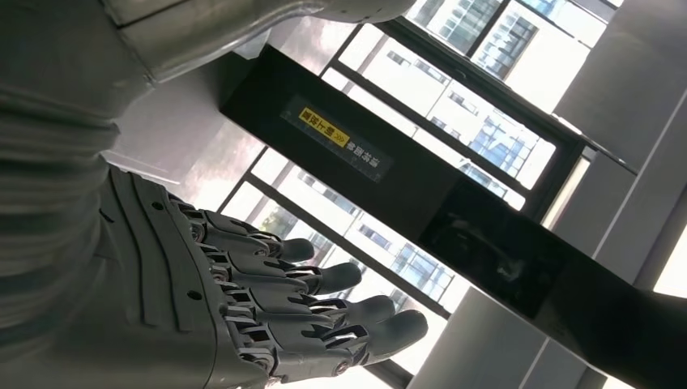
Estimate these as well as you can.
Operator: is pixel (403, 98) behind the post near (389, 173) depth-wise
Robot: yes
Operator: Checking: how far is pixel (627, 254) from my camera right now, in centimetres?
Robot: around 216.8 cm
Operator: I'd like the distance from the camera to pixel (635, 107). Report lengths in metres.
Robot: around 2.401 m
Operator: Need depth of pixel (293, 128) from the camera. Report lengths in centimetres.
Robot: around 58.3 cm
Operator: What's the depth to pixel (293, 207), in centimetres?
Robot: around 241.9 cm
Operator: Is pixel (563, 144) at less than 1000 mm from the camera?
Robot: no
